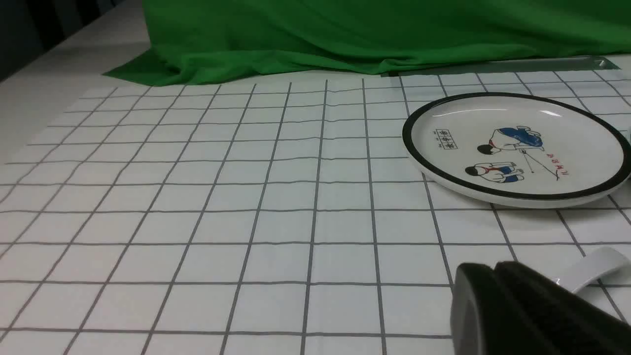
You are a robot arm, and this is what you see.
Prompt: What is the distance between the camera and the spot at pixel column 46, row 179?
A) 22.5 centimeters
B) 43.1 centimeters
C) 6.1 centimeters
D) 11.8 centimeters
Response: B) 43.1 centimeters

Prompt: From where this photo was taken, how far away is the spot at pixel column 225, row 339?
A) 26.8 centimeters
B) 47.3 centimeters
Response: A) 26.8 centimeters

Prompt: What's the depth to the spot at pixel column 69, row 279?
A) 127.2 centimeters
B) 63.7 centimeters
C) 31.9 centimeters
Response: C) 31.9 centimeters

Prompt: How much is the distance from the spot at pixel column 46, row 179 to the spot at pixel column 56, row 110?
A) 16.8 centimeters
B) 8.2 centimeters
Response: A) 16.8 centimeters

Prompt: Guess how far the spot at pixel column 613, row 73 is from the lens.
A) 29.4 centimeters
B) 54.8 centimeters
Response: B) 54.8 centimeters

Prompt: Which of the spot at pixel column 56, row 110 and the spot at pixel column 222, row 172 is the camera farther from?
A) the spot at pixel column 56, row 110
B) the spot at pixel column 222, row 172
Response: A) the spot at pixel column 56, row 110

Prompt: At what distance from the camera does the spot at pixel column 210, row 86 appear?
A) 59.3 centimeters
B) 116.7 centimeters
Response: A) 59.3 centimeters

Prompt: I'd like to know the distance between the spot at pixel column 210, row 86 and the spot at pixel column 222, row 172.
A) 35.0 centimeters
B) 21.8 centimeters
Response: B) 21.8 centimeters

